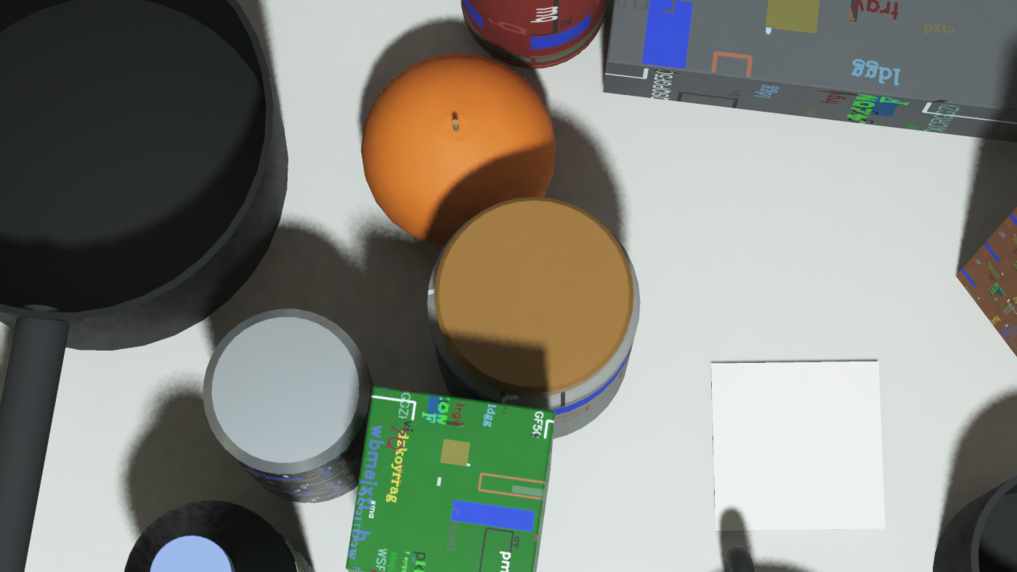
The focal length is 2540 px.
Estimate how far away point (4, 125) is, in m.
1.141
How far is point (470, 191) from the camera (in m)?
1.065
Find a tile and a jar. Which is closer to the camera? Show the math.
Tile: at (797, 446), depth ≈ 111.3 cm
Jar: at (535, 310), depth ≈ 99.2 cm
Compare the depths: 99.2 < 111.3
Answer: jar
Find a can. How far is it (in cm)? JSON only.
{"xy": [291, 403], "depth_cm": 99.8}
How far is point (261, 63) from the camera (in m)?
1.051
